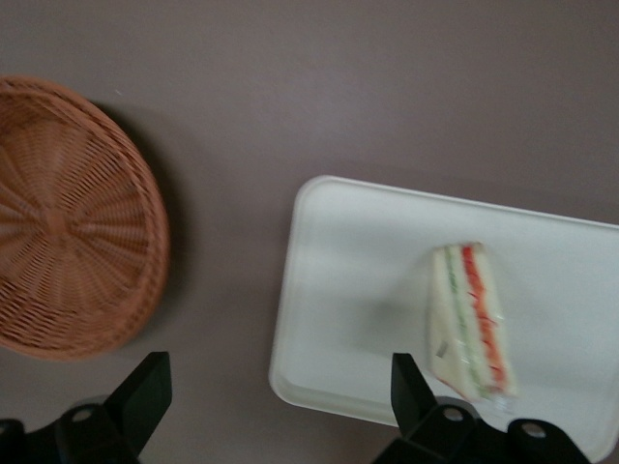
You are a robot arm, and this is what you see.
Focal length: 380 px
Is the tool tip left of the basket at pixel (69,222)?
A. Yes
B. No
B.
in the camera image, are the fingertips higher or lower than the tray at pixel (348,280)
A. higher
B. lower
B.
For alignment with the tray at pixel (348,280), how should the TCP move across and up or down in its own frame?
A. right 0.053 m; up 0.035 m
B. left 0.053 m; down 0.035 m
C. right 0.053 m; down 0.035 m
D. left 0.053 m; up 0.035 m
C.
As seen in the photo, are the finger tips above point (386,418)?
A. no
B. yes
B.
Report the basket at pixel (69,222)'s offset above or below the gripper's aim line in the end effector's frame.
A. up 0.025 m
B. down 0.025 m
A.
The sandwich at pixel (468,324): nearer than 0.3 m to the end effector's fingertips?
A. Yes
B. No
A.
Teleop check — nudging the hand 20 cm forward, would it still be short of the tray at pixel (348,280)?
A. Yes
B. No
A.
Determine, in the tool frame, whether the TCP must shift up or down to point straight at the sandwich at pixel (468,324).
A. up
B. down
B.
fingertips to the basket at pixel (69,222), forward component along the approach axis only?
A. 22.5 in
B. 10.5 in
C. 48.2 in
B.
